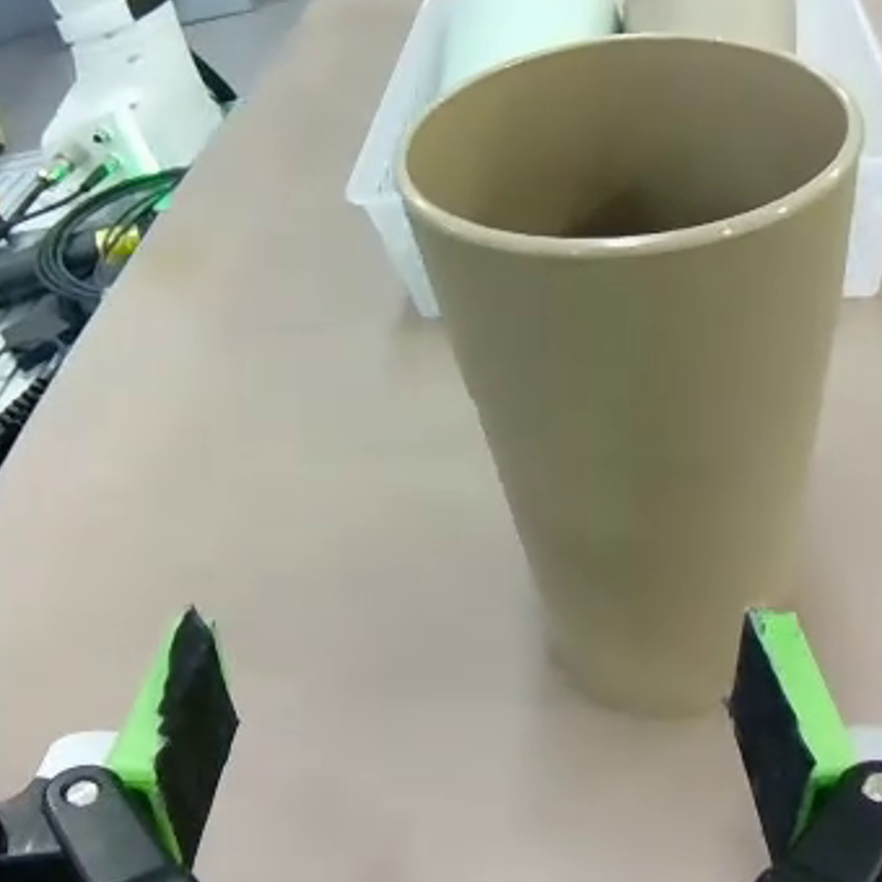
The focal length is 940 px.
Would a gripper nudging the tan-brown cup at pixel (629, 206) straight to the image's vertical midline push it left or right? Left.
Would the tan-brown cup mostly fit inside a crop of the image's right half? Yes.
